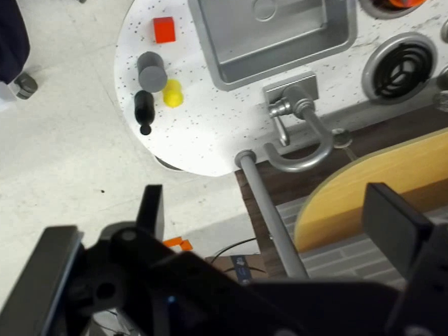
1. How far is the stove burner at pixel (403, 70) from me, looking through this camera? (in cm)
roughly 65 centimetres
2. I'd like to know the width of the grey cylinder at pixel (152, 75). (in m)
roughly 0.04 metres
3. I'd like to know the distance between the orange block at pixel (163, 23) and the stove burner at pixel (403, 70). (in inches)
roughly 17 inches
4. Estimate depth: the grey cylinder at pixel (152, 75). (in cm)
roughly 53 centimetres
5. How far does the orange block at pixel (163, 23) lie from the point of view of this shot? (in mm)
roughly 543 millimetres
